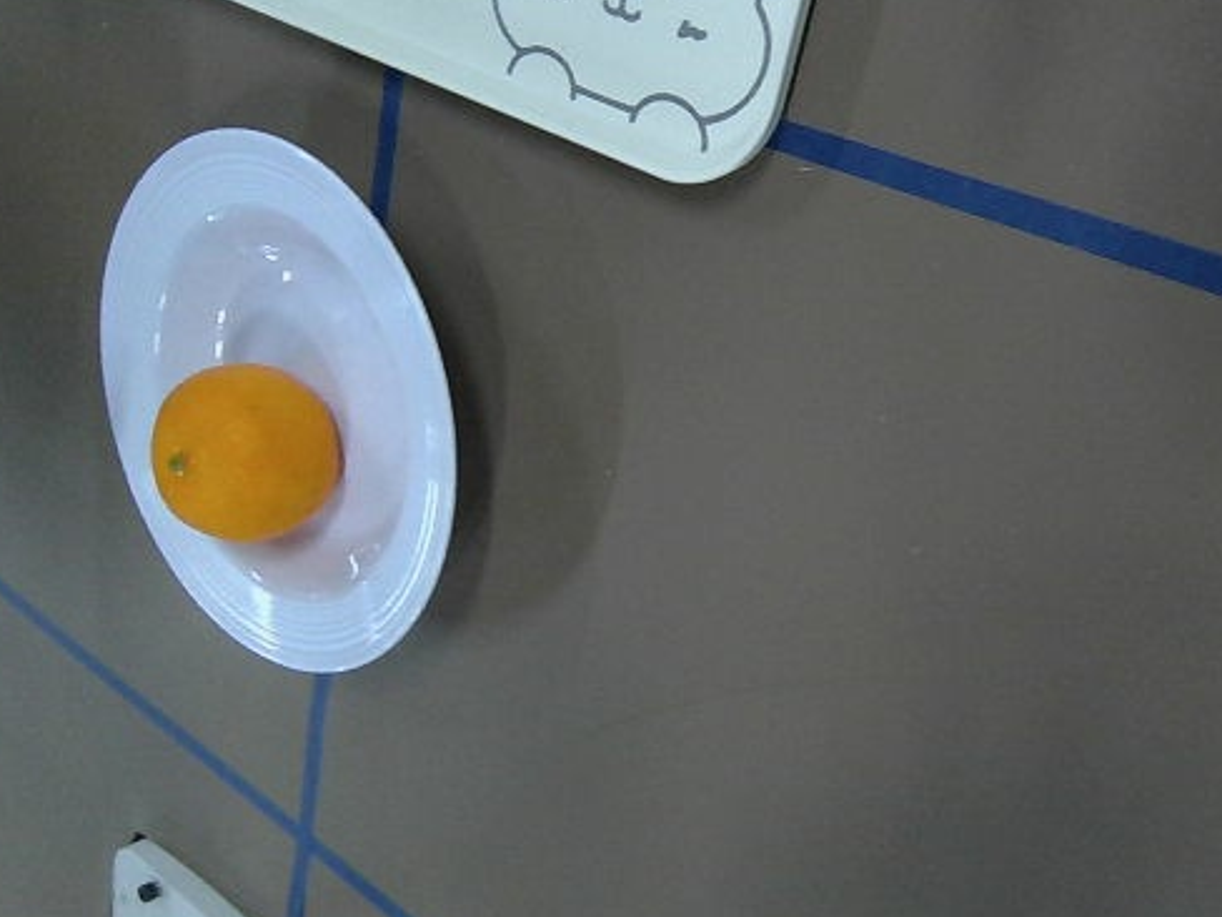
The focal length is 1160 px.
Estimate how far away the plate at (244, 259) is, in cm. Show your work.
True size ~ 21.7 cm
Edge pixels: (205, 132), (351, 667)
Size in the image = sqrt((351 - 205)**2 + (667 - 132)**2) = 555 px
Depth = focal length * true size / size in the image = 1160 * 21.7 / 555 = 45.4 cm
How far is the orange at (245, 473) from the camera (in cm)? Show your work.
True size ~ 7.1 cm
Edge pixels: (245, 364), (245, 539)
Size in the image = 539 - 364 = 175 px
Depth = focal length * true size / size in the image = 1160 * 7.1 / 175 = 47.1 cm
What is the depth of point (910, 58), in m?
0.330
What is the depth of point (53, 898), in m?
0.723
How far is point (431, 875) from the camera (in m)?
0.514
